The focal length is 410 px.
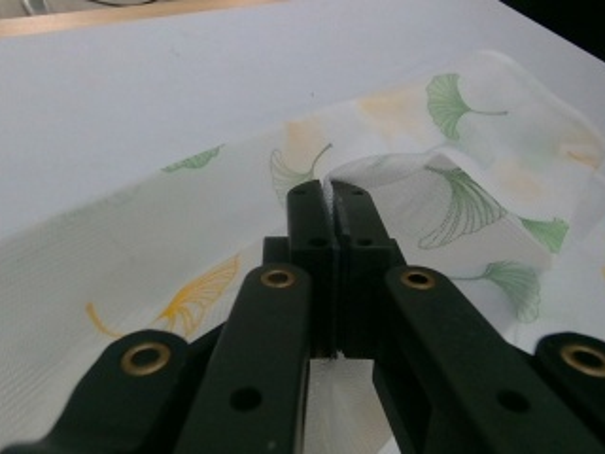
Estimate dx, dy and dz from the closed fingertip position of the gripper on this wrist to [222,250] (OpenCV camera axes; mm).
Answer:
(-42, 16, 89)

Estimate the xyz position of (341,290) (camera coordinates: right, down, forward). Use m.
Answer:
(0.008, 0.014, 0.089)

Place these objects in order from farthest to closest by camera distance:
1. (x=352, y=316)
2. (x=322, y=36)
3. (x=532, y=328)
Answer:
(x=322, y=36) → (x=532, y=328) → (x=352, y=316)

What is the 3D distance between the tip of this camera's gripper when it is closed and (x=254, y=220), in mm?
108

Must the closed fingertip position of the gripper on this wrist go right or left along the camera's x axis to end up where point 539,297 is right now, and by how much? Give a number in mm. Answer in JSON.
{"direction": "right", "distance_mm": 117}

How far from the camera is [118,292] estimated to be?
172 mm

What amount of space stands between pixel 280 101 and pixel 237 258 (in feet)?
0.445

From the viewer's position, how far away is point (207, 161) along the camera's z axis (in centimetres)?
23.3

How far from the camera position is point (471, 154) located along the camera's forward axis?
28.5cm

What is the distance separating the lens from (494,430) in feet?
0.154

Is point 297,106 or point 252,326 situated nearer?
point 252,326

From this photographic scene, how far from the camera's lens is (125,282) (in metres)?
0.176

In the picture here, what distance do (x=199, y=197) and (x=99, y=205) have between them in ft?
0.158

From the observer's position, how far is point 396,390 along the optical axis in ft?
0.247

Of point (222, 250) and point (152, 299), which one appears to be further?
point (222, 250)

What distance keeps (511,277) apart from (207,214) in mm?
160

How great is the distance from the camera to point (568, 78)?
39.4cm

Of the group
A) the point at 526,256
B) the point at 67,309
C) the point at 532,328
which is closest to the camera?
the point at 67,309

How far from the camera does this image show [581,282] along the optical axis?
22.4 centimetres

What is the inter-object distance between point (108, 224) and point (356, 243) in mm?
148

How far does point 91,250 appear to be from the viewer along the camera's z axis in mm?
182

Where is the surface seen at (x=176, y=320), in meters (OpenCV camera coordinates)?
(-0.052, 0.039, 0.169)

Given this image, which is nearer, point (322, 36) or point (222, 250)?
point (222, 250)

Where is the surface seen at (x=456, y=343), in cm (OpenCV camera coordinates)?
(2.3, 1.7, 6.2)

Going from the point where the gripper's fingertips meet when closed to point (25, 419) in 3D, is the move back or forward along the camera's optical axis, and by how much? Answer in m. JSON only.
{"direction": "forward", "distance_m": 0.029}

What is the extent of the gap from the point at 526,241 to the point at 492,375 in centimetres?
20.3

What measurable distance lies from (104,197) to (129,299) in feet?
0.197
